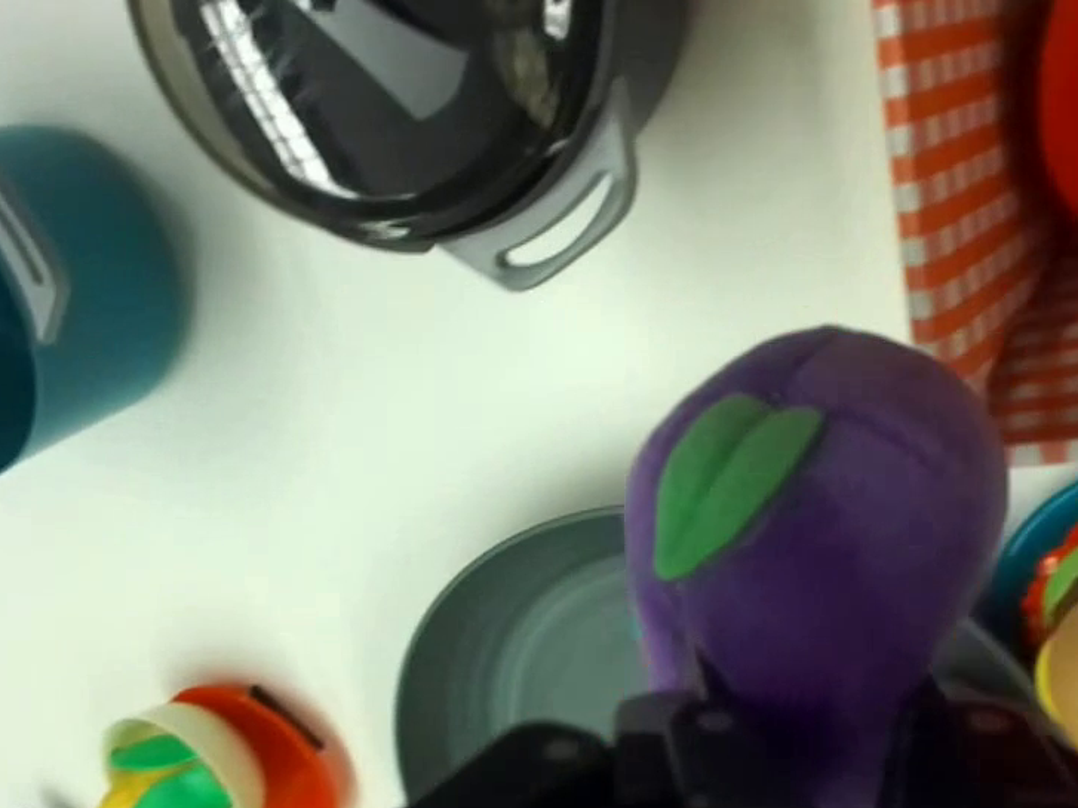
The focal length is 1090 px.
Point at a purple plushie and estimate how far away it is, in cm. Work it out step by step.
Pixel: (845, 504)
Opposite edges: (728, 693), (894, 342)
Size in the image = √((894 − 728)² + (693 − 342)²) = 388 px
Physical size ≈ 5.0 cm
Distance = focal length × physical size / size in the image = 1090 × 5.0 / 388 = 14.0 cm
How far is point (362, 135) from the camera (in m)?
0.26
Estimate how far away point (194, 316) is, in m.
0.41
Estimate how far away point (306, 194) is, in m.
0.27
